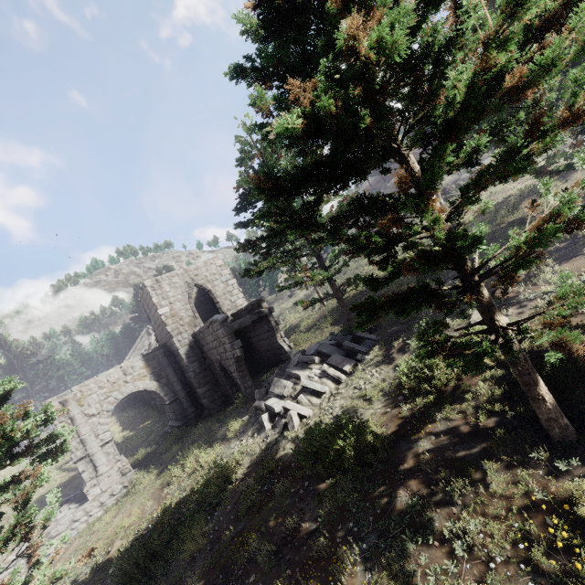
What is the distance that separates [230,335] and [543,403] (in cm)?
1271

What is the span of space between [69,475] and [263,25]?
104ft

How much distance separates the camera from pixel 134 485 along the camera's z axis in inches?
594

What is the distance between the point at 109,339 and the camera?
57469 mm

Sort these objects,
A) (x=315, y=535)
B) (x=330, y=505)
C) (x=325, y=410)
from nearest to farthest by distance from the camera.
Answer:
(x=315, y=535)
(x=330, y=505)
(x=325, y=410)

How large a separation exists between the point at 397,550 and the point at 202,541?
5.76m

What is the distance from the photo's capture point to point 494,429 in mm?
5551

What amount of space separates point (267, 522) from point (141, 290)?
17380mm

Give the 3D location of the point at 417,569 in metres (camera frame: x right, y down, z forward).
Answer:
(1.78, 3.97, 4.18)

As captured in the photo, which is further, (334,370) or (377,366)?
(334,370)

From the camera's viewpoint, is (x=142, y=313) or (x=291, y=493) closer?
(x=291, y=493)

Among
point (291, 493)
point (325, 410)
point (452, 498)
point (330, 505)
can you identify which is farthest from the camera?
point (325, 410)

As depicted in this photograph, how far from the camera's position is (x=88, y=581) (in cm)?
1059

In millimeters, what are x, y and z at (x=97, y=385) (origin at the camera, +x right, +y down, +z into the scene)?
(-12207, 5804, 18297)

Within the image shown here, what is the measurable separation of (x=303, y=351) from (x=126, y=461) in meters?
13.2

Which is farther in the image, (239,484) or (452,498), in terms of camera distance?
(239,484)

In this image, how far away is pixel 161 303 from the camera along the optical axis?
19375 millimetres

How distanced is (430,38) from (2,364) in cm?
5040

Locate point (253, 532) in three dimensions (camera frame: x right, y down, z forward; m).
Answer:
(-0.92, 5.65, 6.89)

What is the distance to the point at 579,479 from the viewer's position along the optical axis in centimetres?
390

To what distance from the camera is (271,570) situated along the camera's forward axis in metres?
5.68

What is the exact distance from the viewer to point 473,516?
4453mm

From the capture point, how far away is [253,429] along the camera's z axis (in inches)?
486
